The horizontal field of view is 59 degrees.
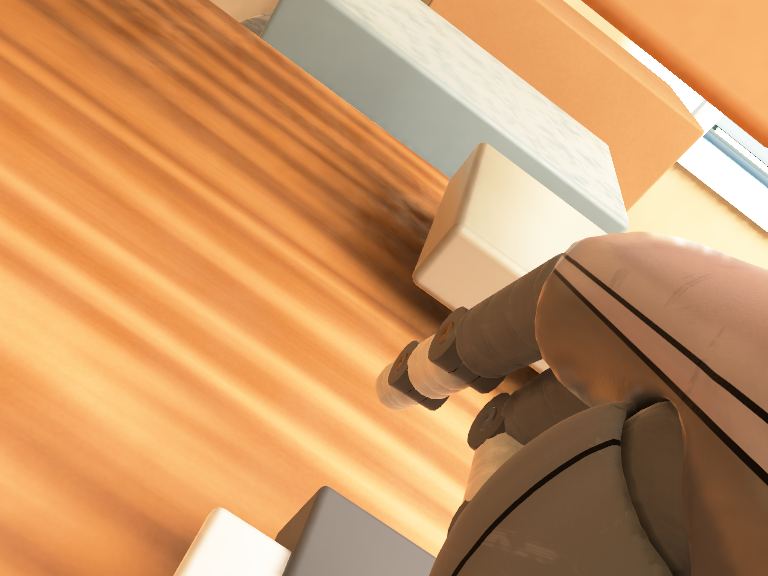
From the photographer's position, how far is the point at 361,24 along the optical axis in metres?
0.978

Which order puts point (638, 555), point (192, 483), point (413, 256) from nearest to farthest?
point (638, 555) → point (192, 483) → point (413, 256)

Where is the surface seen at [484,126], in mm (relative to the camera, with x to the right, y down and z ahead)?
(148, -238, 1007)

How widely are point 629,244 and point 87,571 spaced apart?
7.89 inches

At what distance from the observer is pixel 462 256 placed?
1.299 ft

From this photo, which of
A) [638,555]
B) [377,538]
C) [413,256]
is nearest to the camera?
[638,555]

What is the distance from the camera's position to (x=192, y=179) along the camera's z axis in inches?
16.30

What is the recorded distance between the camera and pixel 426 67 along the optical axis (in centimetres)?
99.8

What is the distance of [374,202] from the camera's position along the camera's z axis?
537mm

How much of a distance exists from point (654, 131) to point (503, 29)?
1.457 ft

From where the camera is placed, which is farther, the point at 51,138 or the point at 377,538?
the point at 51,138

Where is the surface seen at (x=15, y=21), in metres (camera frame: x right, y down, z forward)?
(-0.229, -0.166, 0.426)

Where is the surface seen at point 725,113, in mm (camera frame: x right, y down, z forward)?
(129, -66, 258)

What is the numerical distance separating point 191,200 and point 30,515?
21.6 cm

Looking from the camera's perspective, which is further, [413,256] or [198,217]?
[413,256]

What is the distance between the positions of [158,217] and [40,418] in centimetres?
14.8

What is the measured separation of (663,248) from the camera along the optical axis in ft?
0.339

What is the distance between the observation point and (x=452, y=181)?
536 mm

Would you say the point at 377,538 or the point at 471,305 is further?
the point at 471,305

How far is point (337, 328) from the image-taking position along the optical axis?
0.391 m

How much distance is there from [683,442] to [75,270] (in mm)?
294

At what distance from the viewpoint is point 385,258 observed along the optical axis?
483 millimetres

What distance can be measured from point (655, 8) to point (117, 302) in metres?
0.250
